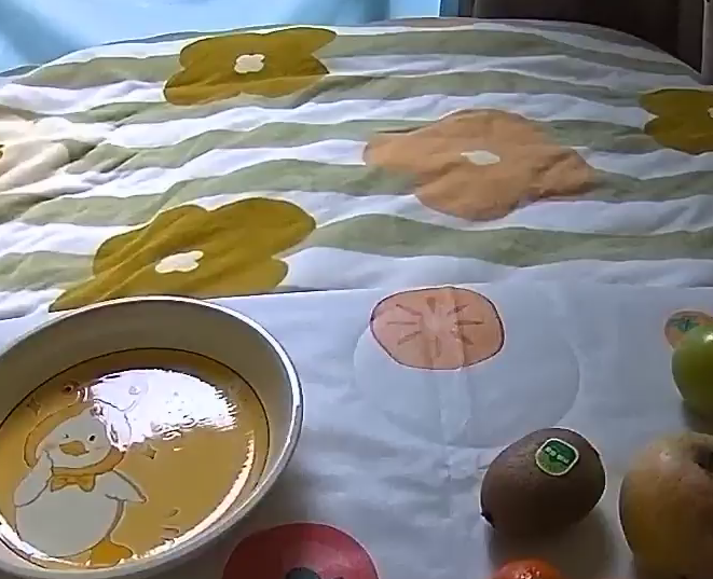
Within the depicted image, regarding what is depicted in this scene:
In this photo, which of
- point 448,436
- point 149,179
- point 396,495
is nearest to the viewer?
point 396,495

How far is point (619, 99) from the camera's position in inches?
46.73

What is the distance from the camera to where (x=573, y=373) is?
0.46 m

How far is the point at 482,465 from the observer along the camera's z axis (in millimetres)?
408

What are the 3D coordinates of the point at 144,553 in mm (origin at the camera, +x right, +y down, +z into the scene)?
(-101, 124, 358)

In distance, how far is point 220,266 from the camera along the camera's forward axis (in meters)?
0.85

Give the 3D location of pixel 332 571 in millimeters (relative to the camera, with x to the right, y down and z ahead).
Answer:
(-10, 131, 357)

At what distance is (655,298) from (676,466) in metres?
0.21

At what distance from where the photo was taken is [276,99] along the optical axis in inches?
46.93

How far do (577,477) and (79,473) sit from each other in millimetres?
255

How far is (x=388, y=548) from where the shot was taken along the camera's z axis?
14.46 inches

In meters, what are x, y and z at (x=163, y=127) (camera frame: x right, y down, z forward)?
(-0.279, -0.248, 1.161)

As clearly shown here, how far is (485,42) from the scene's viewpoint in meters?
1.30

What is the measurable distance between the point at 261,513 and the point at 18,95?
1109 mm

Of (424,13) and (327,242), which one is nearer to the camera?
(327,242)

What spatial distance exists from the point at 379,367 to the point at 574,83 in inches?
35.37

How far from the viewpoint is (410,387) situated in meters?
0.46

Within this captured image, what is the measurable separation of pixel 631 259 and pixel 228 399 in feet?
1.90

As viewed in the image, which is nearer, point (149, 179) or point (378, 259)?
point (378, 259)

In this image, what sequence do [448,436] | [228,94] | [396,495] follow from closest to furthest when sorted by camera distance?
[396,495] → [448,436] → [228,94]

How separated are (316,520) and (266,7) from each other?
1.47 meters

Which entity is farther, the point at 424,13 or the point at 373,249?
the point at 424,13

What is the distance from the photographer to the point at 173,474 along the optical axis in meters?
0.40
